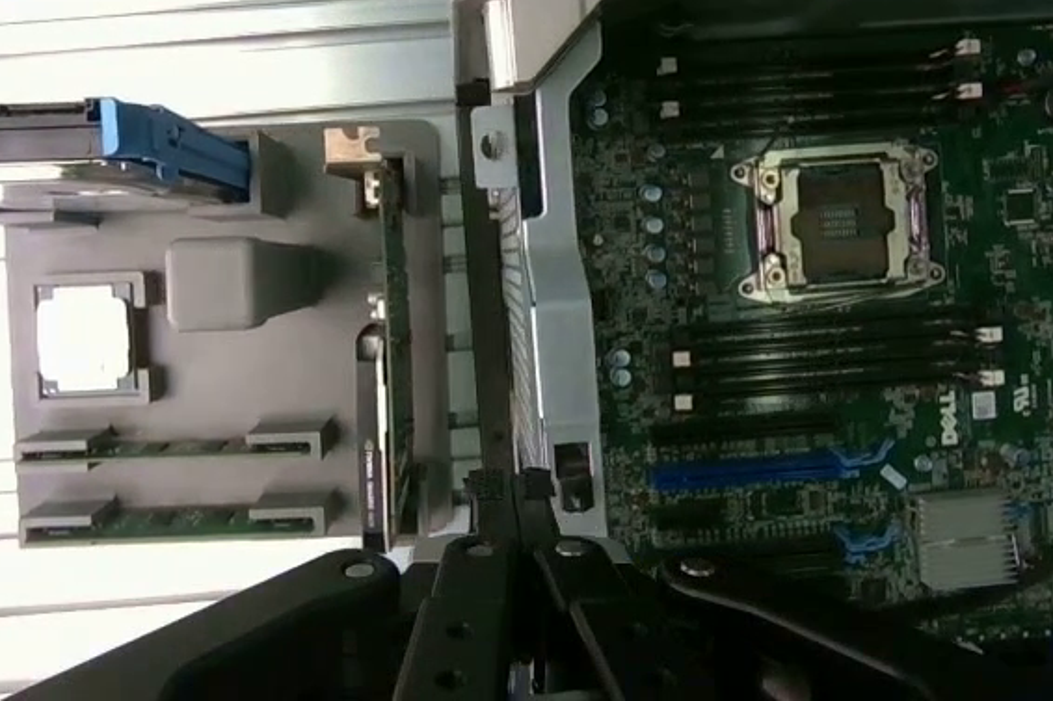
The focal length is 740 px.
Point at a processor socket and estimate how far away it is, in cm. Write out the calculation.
Pixel: (838, 209)
Endpoints: (754, 228), (926, 216)
Apparent span = √((926 − 754)² + (228 − 216)²) = 172 px
Physical span ≈ 8.5 cm
Depth = focal length × physical span / apparent span = 740 × 8.5 / 172 = 36.6 cm
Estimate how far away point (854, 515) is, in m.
0.359
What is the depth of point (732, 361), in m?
0.354
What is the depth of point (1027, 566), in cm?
35.6
